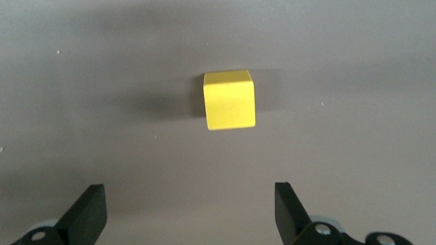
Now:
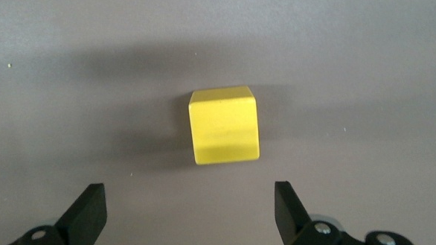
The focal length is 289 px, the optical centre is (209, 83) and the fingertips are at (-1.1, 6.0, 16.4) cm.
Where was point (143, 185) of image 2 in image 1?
[164, 144]
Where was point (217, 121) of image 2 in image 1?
[224, 99]
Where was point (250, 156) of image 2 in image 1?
[248, 124]
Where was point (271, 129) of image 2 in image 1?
[265, 103]
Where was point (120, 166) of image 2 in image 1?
[146, 130]
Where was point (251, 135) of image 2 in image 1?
[249, 109]
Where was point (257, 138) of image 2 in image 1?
[254, 111]
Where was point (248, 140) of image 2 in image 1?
[247, 113]
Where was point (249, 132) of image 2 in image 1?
[248, 107]
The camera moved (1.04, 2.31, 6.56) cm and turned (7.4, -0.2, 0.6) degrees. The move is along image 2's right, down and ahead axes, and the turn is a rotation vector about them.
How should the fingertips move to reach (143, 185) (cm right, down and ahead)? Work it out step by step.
Same point in image 1: (164, 144)
Lens distortion: small
Corrected for the turn = (164, 144) rotated by (-7.4, 0.2, -0.6) degrees = (164, 185)
Parallax in x = 164 - 143 = 21 px
Pixels from centre = 164 - 209 = -45 px
Depth = (focal length * move right - pixels from centre * move ahead) / parallax = (289 * 1.04 - (-45) * 6.56) / 21 = (300.56 - (-295.2)) / 21 = 595.76 / 21 = 28.4 cm
Right of the camera = (x - centre x) * depth / focal length = (143 - 209) * 28.4 / 289 = -6.5 cm
Down from the camera = (y - centre y) * depth / focal length = (185 - 83) * 28.4 / 289 = 10.0 cm
Offset = (right, down, depth) - fingertips = (-6.5, 10.0, 28.4) - (-1.1, 6.0, 16.4) = (-5.4, 4.0, 12.0) cm
Is that point where the fingertips would close? no
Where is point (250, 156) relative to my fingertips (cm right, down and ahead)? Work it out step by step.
Same point in image 1: (248, 124)
Lens distortion: small
Corrected for the turn = (248, 124) rotated by (-7.4, 0.2, -0.6) degrees = (251, 163)
Parallax in y = 163 - 156 = 7 px, too small to triangulate
Depth by eye ≈ 21.3 cm
Right of the camera = (x - centre x) * depth / focal length = (250 - 209) * 21.3 / 289 = 3.0 cm
Down from the camera = (y - centre y) * depth / focal length = (156 - 83) * 21.3 / 289 = 5.4 cm
Offset = (right, down, depth) - fingertips = (3.0, 5.4, 21.3) - (-1.1, 6.0, 16.4) = (4.1, -0.6, 4.9) cm
Is that point where the fingertips would close? no
